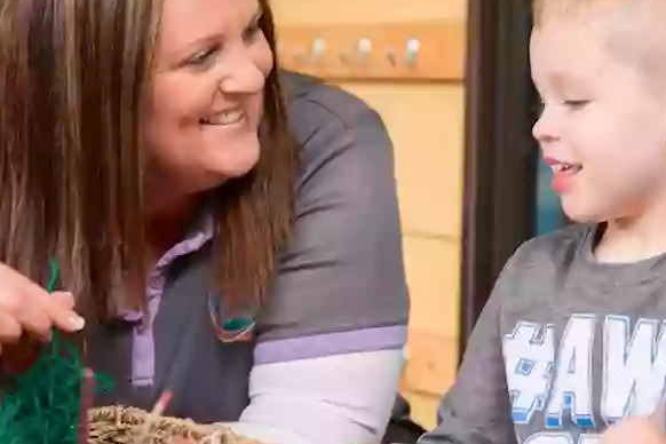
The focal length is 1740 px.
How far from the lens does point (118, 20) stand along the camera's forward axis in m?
1.40

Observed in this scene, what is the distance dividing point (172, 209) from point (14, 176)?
15cm

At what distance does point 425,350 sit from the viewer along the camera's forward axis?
2.38 meters

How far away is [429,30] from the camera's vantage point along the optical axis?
2288 millimetres

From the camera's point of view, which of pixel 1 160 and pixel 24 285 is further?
pixel 1 160

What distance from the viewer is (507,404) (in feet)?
4.13

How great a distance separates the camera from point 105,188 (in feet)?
4.66

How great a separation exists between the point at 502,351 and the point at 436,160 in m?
1.08

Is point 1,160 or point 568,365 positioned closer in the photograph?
point 568,365

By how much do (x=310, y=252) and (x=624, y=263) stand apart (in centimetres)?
34

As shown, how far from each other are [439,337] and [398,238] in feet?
2.69

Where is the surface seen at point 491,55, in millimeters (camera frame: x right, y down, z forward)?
(201, -211, 2189)

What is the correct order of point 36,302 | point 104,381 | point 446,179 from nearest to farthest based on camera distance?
1. point 36,302
2. point 104,381
3. point 446,179

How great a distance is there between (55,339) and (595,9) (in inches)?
17.2

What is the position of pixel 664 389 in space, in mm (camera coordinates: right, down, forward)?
(221, 112, 1158)

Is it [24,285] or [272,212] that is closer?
[24,285]

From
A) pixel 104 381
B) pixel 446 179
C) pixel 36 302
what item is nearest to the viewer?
pixel 36 302

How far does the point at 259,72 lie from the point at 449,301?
944 millimetres

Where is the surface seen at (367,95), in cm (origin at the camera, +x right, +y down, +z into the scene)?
(5, -18, 245)

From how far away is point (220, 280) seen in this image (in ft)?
4.80

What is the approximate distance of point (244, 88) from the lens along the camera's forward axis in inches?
55.9

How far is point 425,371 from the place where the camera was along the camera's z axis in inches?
94.0

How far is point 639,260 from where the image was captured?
1222 millimetres
